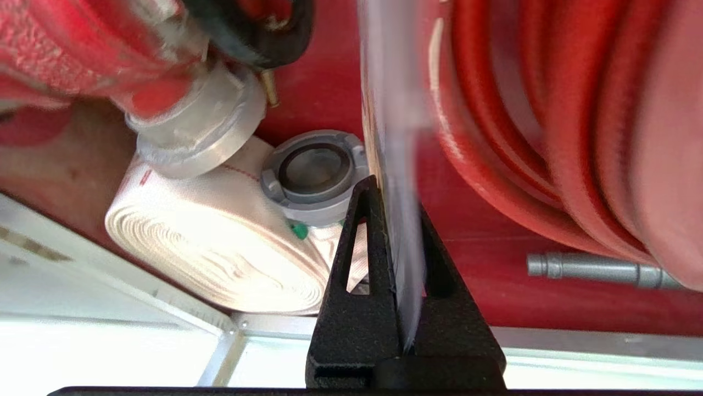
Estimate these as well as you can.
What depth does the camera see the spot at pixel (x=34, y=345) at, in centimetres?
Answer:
approx. 68.7 centimetres
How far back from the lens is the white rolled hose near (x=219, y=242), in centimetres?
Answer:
approx. 34.5 centimetres
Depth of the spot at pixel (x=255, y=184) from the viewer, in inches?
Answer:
approx. 13.4 inches
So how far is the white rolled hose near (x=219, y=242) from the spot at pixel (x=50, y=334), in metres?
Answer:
approx. 0.613 metres
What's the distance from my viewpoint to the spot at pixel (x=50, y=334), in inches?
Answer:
approx. 27.1 inches
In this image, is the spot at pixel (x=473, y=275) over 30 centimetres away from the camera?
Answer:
yes
